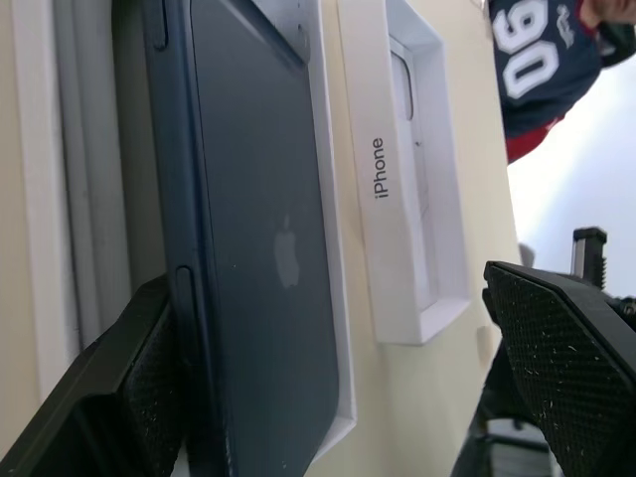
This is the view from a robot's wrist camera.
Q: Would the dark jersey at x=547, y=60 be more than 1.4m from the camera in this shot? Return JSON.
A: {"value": false}
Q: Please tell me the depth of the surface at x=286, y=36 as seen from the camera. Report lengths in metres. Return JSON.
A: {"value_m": 0.133}
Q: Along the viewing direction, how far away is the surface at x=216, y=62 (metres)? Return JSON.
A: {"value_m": 0.082}
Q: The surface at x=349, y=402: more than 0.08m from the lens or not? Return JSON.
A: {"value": true}
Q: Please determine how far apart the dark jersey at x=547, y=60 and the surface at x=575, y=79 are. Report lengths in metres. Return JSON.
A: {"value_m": 0.073}
